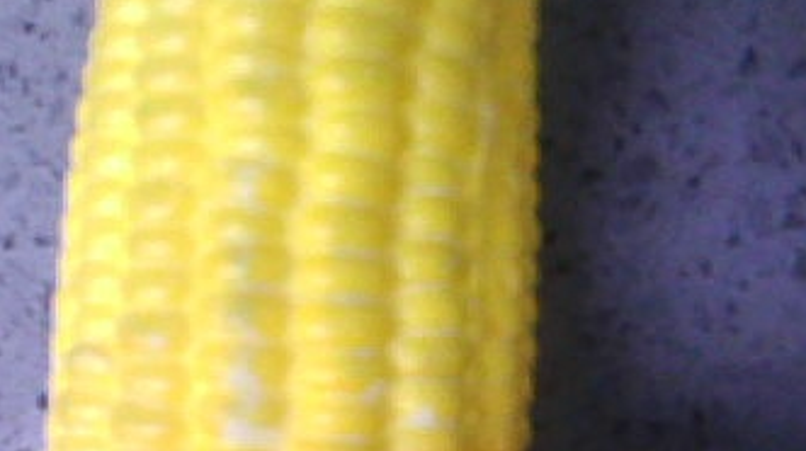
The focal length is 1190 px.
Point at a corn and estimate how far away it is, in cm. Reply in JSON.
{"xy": [292, 350], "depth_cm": 9.8}
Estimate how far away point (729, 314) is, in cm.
13.4
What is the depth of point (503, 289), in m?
0.108
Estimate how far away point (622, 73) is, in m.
0.138
